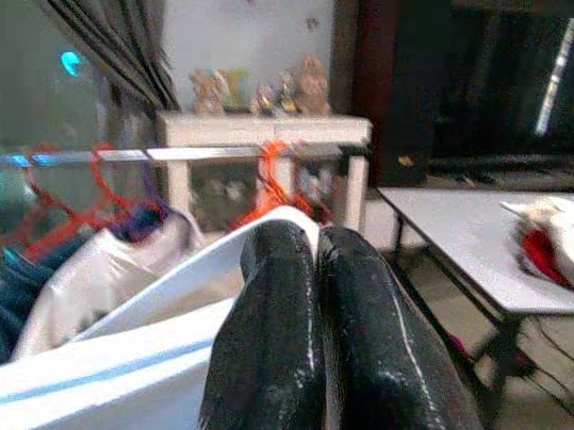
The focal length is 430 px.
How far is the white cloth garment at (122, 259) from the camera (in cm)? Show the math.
Physical size ≈ 25.5 cm
Edge pixels: (25, 326), (183, 218)
Apparent size = √((183 − 25)² + (326 − 218)²) = 191 px
Depth = focal length × physical size ÷ apparent size = 430 × 25.5 ÷ 191 = 57.4 cm
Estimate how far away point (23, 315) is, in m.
0.475
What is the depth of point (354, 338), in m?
0.062
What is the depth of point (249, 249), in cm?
8.7
